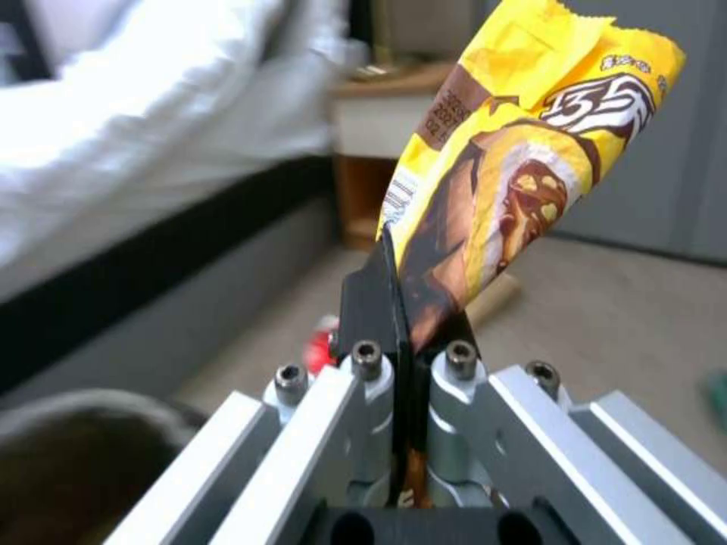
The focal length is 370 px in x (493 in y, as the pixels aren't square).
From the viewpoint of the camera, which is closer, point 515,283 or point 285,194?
point 515,283

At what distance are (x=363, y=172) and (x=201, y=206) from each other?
1.982 ft

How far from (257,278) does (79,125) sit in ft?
1.712

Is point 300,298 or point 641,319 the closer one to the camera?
point 641,319

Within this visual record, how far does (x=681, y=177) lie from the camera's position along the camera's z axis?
0.959 meters

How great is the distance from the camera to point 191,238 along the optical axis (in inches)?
36.23

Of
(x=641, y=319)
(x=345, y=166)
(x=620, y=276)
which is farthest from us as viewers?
(x=345, y=166)

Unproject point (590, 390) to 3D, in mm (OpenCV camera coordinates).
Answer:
(461, 176, 747)

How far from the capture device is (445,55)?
1.250m

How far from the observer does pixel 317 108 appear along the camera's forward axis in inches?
45.84

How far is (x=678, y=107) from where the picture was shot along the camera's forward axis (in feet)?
3.010

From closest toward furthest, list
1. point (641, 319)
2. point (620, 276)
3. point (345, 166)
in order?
point (641, 319)
point (620, 276)
point (345, 166)

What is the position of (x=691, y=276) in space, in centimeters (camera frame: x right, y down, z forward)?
(86.4, 0.0, 96.3)

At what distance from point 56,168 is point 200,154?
291 millimetres

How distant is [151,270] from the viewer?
0.857 m

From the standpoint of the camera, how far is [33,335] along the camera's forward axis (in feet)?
2.313

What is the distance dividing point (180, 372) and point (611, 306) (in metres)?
1.112

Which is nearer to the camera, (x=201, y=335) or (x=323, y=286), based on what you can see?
(x=201, y=335)

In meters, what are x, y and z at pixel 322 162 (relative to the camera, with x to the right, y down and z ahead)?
(-0.145, -0.293, 1.272)

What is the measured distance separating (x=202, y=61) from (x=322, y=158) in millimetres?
463

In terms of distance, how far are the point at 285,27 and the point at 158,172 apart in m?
0.603

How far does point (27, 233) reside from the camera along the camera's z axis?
2.151ft

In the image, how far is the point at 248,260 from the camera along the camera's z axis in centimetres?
107.1
